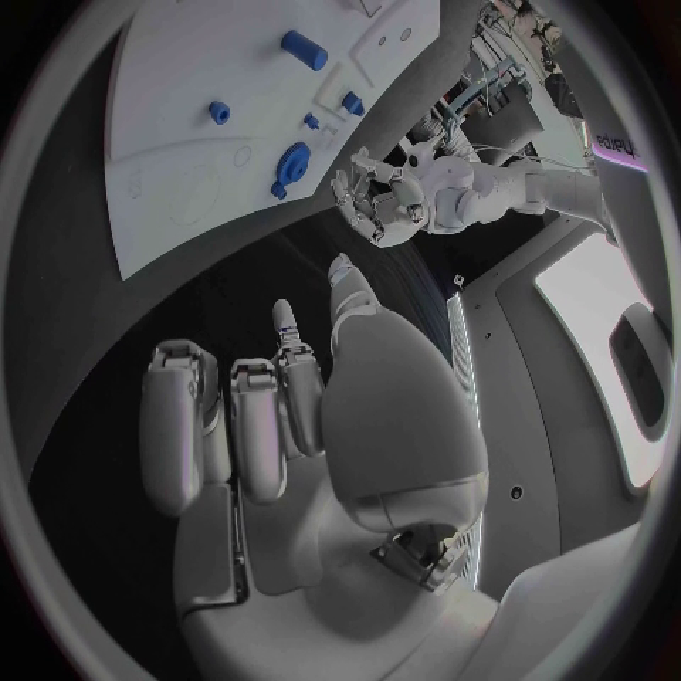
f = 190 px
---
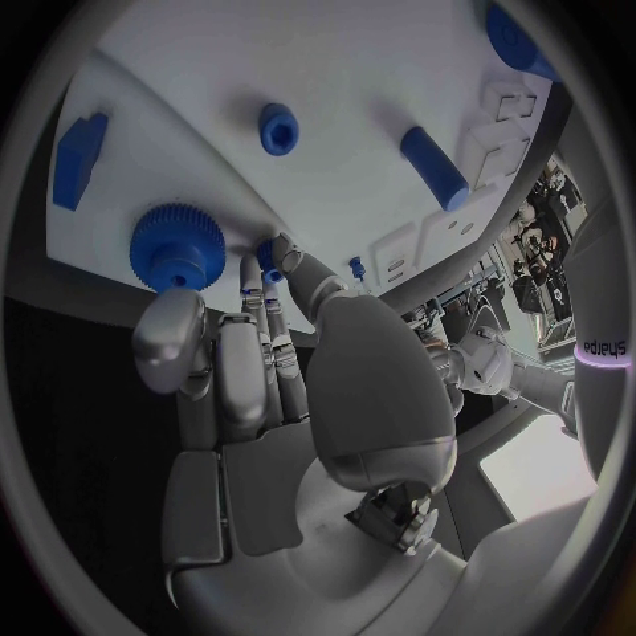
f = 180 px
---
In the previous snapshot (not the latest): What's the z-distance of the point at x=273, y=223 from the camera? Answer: I'd estimate 0.36 metres.
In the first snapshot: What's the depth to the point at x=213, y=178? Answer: 0.15 metres or so.
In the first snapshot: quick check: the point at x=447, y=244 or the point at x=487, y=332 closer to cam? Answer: The point at x=487, y=332 is the nearer one.
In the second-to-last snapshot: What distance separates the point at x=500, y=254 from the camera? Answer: Around 2.12 metres.
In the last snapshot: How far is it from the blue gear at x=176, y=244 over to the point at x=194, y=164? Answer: About 0.03 metres, straight-line.
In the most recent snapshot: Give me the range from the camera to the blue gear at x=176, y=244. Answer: Roughly 0.07 metres from the viewpoint.
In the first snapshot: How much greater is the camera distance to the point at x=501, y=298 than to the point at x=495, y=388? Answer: Roughly 0.50 metres farther from the camera.
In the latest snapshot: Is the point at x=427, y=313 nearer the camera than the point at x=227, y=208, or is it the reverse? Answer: The point at x=227, y=208 is closer.
